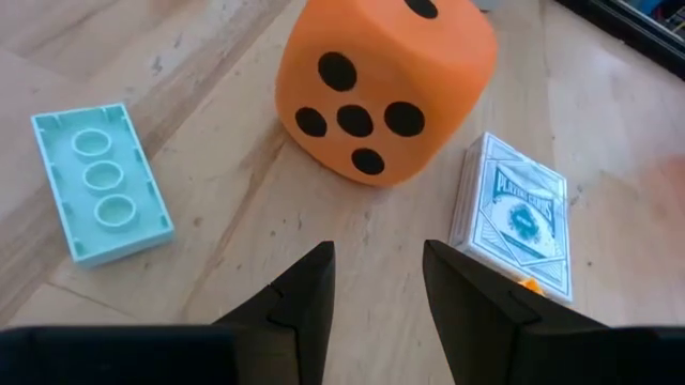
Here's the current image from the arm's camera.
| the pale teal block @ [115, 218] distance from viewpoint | 12.6 cm. |
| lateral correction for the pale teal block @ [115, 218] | Left. |
